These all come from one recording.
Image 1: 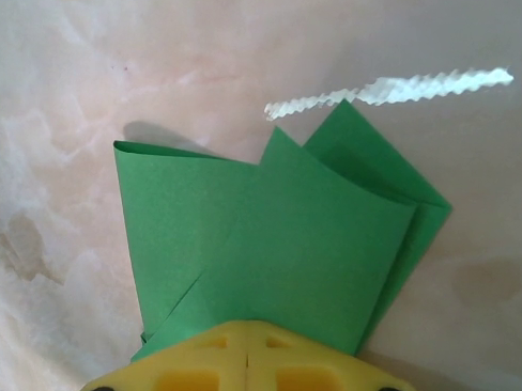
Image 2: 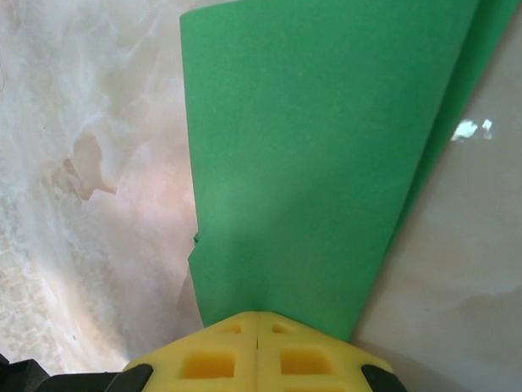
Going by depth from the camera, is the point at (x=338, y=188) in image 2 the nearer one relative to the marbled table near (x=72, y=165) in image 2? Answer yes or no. Yes.
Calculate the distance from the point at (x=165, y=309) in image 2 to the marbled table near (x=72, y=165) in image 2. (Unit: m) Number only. 0.078
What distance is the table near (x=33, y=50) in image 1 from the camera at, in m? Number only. 0.107
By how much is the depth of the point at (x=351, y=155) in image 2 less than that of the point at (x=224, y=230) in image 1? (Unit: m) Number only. 0.022
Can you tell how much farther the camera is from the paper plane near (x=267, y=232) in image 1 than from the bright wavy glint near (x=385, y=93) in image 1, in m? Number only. 0.021
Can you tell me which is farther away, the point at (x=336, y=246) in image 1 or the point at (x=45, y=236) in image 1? point at (x=45, y=236) in image 1
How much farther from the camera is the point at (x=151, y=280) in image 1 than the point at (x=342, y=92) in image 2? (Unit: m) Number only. 0.044
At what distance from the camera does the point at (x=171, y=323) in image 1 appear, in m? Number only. 0.107
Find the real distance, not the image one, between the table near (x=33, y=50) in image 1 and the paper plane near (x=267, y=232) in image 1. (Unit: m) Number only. 0.081
